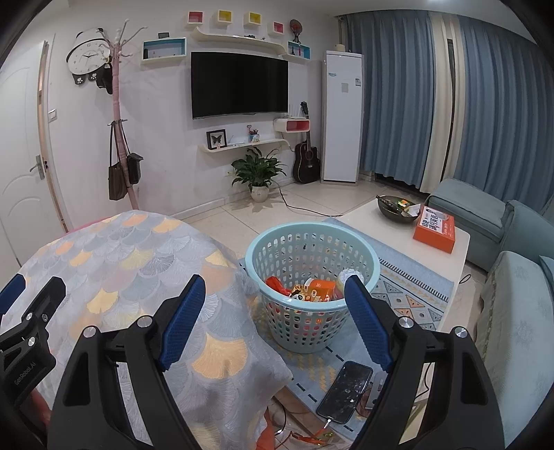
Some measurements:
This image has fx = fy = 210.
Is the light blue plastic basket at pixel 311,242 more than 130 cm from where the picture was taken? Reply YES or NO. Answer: NO
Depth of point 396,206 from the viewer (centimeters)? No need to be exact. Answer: About 101 cm from the camera.
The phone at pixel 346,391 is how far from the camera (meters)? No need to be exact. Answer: I'd say 0.35 m.
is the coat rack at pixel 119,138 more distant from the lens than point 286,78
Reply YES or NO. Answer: NO
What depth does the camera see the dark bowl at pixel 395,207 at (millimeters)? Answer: Depth: 994 mm.
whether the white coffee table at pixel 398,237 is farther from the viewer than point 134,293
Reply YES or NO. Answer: YES
